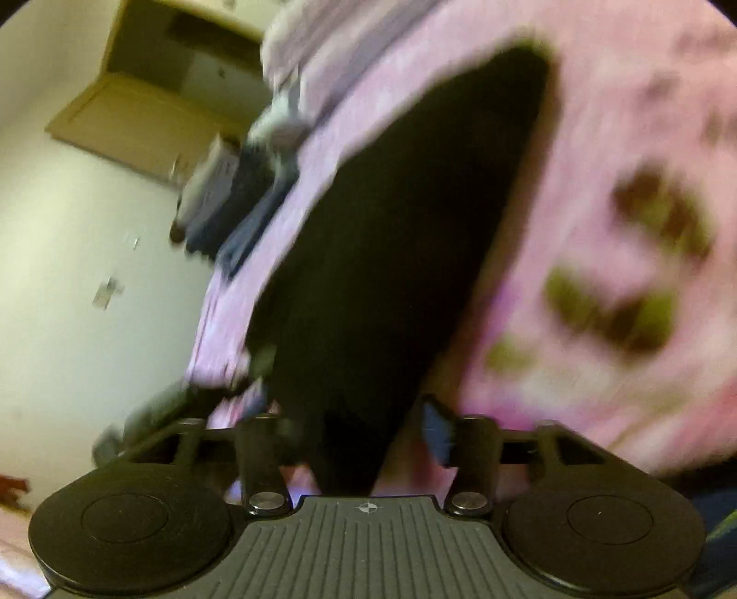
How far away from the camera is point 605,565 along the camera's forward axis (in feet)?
0.110

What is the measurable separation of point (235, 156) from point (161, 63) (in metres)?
3.150

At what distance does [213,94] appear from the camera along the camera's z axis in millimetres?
2657

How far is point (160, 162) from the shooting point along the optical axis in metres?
1.726

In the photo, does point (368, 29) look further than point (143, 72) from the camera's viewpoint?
No

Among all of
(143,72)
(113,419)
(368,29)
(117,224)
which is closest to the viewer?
(368,29)

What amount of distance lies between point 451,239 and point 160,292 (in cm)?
184.4

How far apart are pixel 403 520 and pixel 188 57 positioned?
3873 mm

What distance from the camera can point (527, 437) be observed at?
80mm

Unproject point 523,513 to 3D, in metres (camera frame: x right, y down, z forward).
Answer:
(0.029, 0.036, 0.051)

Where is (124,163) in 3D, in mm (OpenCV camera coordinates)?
(-1556, -981, 1586)

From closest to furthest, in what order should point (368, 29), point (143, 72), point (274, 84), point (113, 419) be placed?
1. point (368, 29)
2. point (274, 84)
3. point (113, 419)
4. point (143, 72)

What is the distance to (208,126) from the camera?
1958 mm

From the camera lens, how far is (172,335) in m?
1.575

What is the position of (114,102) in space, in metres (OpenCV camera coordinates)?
(-1.795, -1.523, 1.530)

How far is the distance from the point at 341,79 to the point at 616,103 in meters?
0.703

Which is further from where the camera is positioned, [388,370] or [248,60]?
[248,60]

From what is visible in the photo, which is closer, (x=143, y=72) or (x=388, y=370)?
(x=388, y=370)

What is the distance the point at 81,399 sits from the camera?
1.175 meters

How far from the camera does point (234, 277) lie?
0.834m

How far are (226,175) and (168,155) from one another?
1648mm

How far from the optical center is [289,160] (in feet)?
2.560

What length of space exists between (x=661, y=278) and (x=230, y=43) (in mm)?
3713
